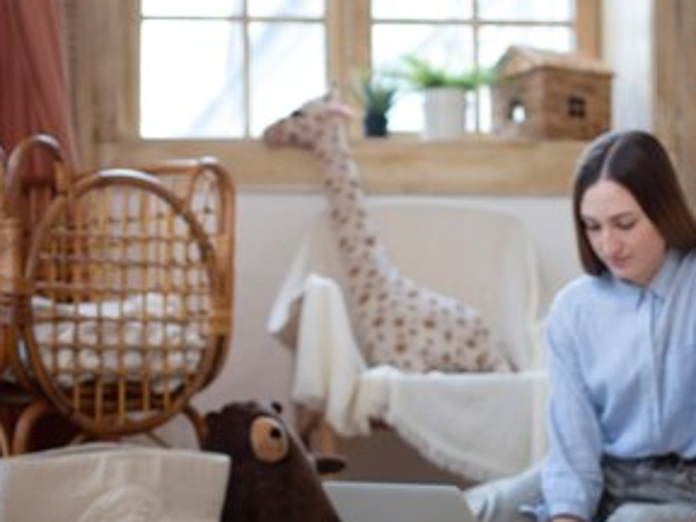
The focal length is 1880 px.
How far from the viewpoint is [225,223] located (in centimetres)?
366

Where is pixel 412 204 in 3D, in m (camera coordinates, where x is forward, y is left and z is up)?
(4.74, -0.16, 0.14)

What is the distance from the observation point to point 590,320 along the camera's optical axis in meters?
3.04

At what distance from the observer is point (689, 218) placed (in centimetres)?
295

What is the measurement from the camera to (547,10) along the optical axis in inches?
205

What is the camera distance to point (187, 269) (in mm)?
3608

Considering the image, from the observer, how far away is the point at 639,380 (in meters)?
2.97

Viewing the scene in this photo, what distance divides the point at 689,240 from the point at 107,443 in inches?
46.0

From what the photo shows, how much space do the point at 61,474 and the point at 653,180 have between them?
3.54 feet

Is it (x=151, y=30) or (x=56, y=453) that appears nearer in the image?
(x=56, y=453)

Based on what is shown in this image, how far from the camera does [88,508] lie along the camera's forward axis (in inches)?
122

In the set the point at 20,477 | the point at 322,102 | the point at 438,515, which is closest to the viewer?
the point at 438,515

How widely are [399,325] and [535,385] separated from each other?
49cm

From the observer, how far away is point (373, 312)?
4.40 meters

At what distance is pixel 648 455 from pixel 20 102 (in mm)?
1721

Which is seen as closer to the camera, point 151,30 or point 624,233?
point 624,233

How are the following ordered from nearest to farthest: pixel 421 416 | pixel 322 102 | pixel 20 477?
pixel 20 477, pixel 421 416, pixel 322 102

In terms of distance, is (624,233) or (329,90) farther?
(329,90)

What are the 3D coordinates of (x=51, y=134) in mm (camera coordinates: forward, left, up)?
(3875, 600, 256)

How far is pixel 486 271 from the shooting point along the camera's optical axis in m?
4.70

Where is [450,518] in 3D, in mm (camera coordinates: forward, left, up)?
(2602, -143, -359)

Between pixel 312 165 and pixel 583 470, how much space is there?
1.95m

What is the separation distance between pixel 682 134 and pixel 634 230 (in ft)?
6.68
